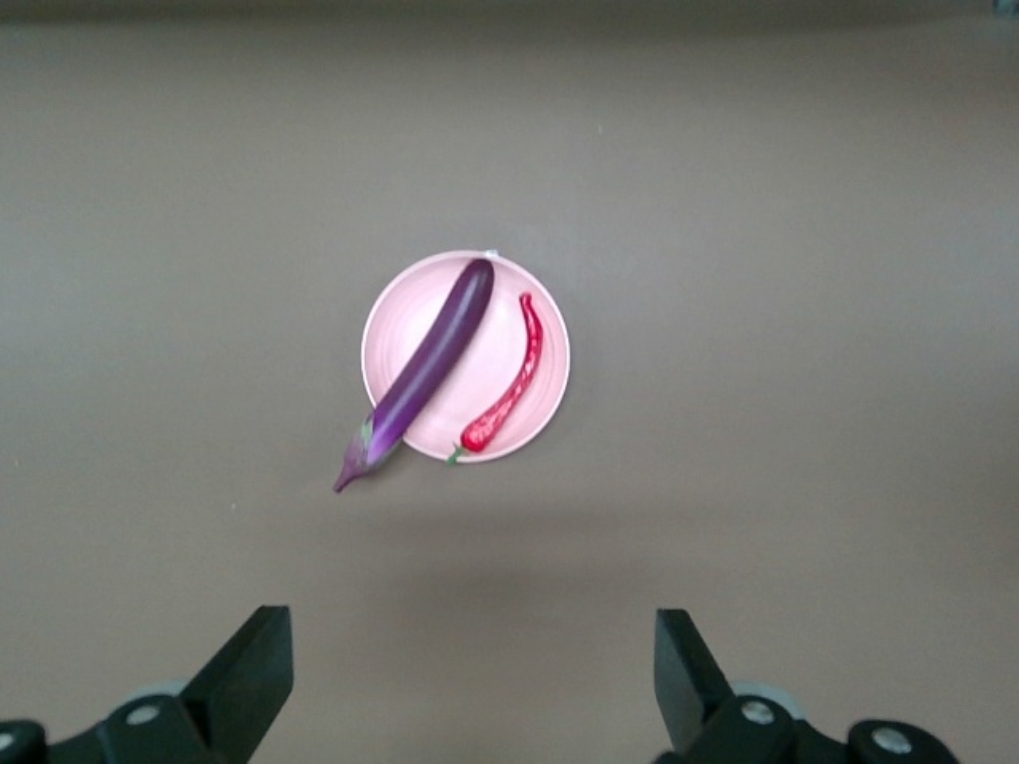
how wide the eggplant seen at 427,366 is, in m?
approx. 0.036 meters
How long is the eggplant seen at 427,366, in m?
approx. 0.239 meters
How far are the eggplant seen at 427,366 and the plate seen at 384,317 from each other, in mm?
approx. 70 millimeters
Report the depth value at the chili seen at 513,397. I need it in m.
approx. 0.591 meters
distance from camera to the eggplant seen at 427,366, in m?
approx. 0.564 meters
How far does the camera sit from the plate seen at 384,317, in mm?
approx. 588 millimeters
